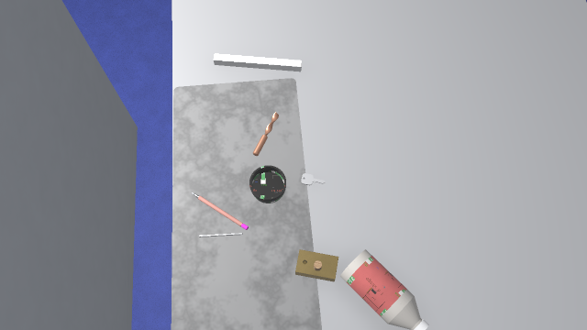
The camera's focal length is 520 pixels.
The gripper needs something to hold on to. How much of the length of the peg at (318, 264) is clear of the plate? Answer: About 2.0 cm
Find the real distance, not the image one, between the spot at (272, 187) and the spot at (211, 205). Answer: About 12.1 cm
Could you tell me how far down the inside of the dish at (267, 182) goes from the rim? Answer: About 2.2 cm
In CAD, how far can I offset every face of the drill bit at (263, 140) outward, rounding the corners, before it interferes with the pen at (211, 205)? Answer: About 12.7 cm
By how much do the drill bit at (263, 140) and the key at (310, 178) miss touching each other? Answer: About 9.6 cm
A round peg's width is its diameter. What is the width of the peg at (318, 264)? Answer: About 1.4 cm
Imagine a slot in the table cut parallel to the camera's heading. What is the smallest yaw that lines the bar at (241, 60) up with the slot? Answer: About 83°
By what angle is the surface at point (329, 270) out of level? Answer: About 0°
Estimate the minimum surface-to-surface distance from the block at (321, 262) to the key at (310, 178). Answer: About 13.4 cm
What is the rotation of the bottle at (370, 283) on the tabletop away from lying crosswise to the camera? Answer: About 46°
